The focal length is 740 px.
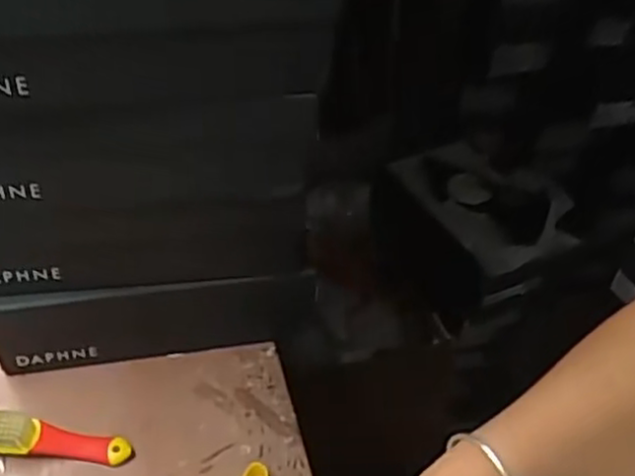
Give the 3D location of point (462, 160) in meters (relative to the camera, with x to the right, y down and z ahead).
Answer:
(0.230, -0.121, 1.204)

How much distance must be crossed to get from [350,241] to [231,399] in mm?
533

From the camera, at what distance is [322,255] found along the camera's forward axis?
1.143 metres

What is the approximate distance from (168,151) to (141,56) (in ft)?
0.237

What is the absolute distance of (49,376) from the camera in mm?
659

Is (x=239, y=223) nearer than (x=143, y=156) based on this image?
No

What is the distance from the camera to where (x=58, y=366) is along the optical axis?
2.196 ft

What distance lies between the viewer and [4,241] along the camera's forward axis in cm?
57.9

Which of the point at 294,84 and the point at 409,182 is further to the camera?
the point at 409,182

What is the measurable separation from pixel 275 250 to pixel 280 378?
13.7 cm

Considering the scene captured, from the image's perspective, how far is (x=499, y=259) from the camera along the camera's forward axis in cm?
105.2

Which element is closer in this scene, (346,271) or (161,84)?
(161,84)

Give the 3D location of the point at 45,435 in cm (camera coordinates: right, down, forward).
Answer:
(-23.4, 16.9, 60.9)

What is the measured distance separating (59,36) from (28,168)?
10.9cm

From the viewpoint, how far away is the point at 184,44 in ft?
1.572

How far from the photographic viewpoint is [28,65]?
47.1cm

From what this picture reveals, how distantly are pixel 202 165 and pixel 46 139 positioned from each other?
0.358 ft

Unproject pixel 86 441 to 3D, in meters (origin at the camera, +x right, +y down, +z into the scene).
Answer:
(-0.201, 0.176, 0.616)

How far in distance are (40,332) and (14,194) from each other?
0.159m

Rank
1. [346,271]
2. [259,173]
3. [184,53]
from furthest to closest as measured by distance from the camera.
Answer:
[346,271] > [259,173] > [184,53]

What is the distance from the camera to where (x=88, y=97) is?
492mm

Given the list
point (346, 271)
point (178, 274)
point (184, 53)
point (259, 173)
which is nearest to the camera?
point (184, 53)

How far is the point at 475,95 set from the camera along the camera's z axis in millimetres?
1253
